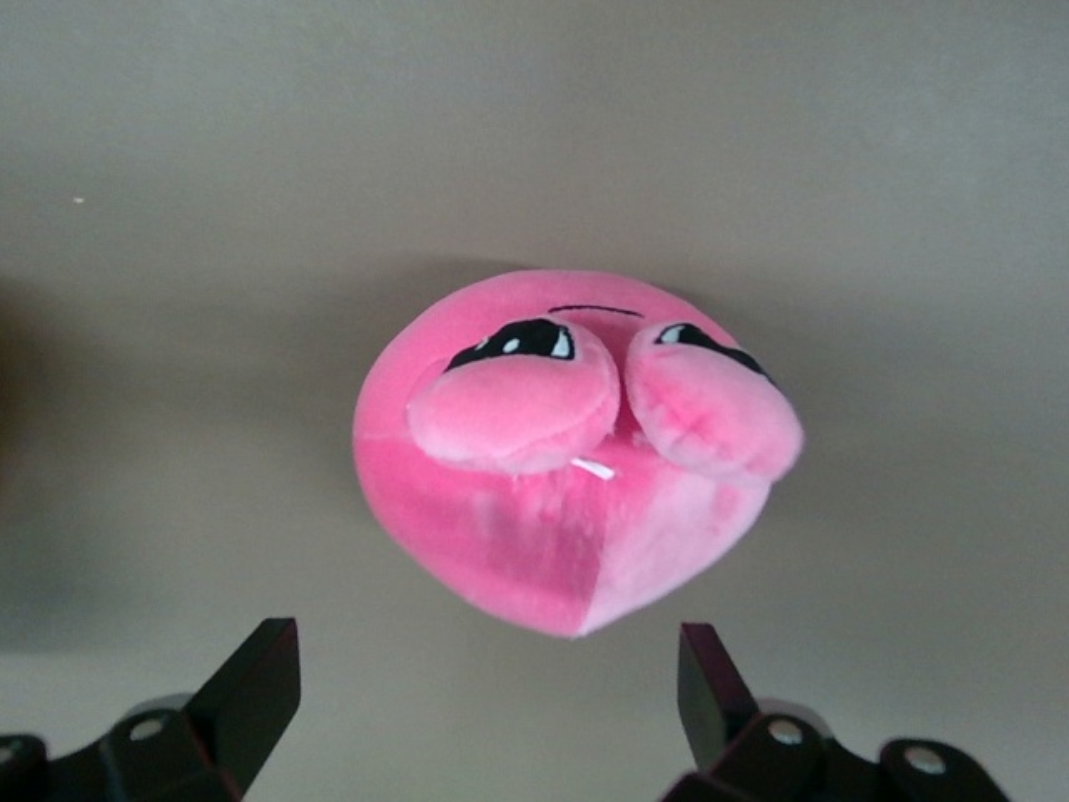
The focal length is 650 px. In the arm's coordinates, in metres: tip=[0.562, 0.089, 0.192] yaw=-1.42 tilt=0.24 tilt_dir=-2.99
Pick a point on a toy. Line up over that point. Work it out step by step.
Toy: pixel (570, 441)
Spot straight below the gripper: (505, 507)
Offset right in the picture ~ 0.020 m
Offset up in the picture ~ 0.045 m
Picture right, in the arm's axes = (cos(yaw), sin(yaw)) = (cos(-1.42), sin(-1.42)) = (0.150, -0.989)
Picture up, in the arm's axes = (-sin(yaw), cos(yaw)) = (0.989, 0.150)
Move = offset right * picture right + offset up * picture up = 0.020 * (0.150, -0.989) + 0.045 * (0.989, 0.150) = (0.048, -0.013) m
Goal = tip + move = (0.562, 0.089) + (0.048, -0.013) = (0.610, 0.076) m
Length of the move = sqrt(0.048**2 + (-0.013)**2) = 0.050 m
Lined up already (within 0.02 m)? 0.050 >= 0.02, so no
